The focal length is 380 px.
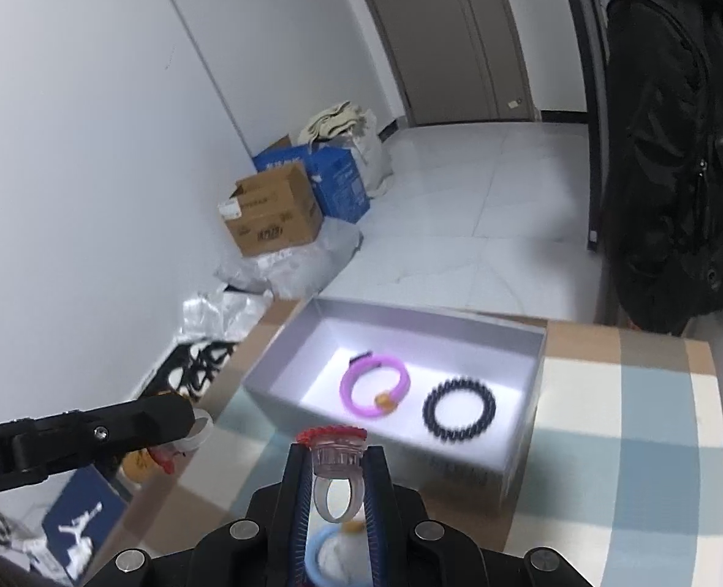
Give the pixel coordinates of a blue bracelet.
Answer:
(328,561)

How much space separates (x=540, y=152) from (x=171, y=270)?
167.3 centimetres

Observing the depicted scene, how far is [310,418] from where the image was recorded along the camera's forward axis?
0.715 ft

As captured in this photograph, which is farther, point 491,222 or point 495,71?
point 495,71

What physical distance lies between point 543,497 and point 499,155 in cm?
179.8

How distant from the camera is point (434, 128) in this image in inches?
89.70

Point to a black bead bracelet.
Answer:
(460, 408)

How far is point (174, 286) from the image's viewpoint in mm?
1066

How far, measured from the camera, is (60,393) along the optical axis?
0.72m

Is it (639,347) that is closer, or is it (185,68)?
(639,347)

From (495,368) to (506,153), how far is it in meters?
1.73

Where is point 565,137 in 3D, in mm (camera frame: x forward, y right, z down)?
(1725, 1101, -894)

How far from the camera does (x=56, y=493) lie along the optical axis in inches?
25.65

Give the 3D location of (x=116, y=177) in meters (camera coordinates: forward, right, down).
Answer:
(0.869, -0.671, -0.359)

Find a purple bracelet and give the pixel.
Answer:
[374,384]

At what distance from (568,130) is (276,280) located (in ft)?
6.14

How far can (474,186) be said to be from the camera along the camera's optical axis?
4.803 ft

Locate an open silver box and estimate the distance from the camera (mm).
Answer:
[389,314], 271 mm

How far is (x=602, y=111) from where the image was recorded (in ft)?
2.40

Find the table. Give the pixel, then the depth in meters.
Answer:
(634, 485), 0.164 meters

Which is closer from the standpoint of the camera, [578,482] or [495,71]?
[578,482]

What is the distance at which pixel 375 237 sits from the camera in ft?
4.40
